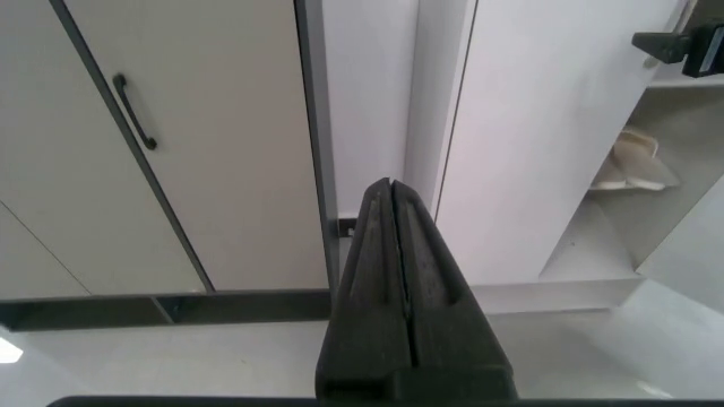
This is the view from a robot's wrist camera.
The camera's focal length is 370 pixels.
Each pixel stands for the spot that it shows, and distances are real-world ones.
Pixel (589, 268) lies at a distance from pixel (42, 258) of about 44.0 inches.
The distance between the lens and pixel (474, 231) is 26.6 inches.
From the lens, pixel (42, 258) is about 26.9 inches away.
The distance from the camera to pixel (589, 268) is 32.6 inches.
